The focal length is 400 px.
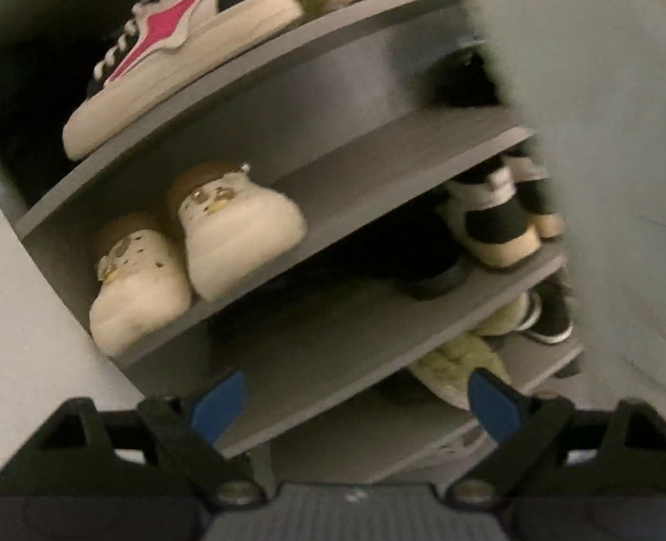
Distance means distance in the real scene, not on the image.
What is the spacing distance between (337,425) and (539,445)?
63.7 cm

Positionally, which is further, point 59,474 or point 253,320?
point 253,320

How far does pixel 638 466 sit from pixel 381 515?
5.0cm

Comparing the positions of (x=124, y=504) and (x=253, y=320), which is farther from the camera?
(x=253, y=320)

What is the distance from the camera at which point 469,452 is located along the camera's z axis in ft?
2.21

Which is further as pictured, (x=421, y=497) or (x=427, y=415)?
(x=427, y=415)

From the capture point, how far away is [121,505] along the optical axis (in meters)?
0.05

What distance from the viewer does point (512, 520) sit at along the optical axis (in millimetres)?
49

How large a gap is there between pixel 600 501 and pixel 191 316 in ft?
1.29

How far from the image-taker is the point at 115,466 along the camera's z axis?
6.2cm

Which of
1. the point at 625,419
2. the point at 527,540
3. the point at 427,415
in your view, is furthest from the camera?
the point at 427,415

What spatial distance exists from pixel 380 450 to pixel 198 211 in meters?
0.44

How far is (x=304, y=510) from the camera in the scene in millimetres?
55

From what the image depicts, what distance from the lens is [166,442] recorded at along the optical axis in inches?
2.95

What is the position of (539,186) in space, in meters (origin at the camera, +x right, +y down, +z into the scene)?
(0.257, -0.108, 0.451)

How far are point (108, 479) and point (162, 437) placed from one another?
0.77 inches

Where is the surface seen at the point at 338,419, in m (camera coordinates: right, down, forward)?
(0.008, 0.260, 0.672)

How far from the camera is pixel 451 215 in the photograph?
529mm

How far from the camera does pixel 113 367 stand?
401mm

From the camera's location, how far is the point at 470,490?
59mm

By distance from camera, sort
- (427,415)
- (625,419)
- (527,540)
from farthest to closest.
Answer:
(427,415) → (625,419) → (527,540)

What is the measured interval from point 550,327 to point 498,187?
0.832ft

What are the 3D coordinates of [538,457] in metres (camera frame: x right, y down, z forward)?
(0.040, 0.037, 0.066)
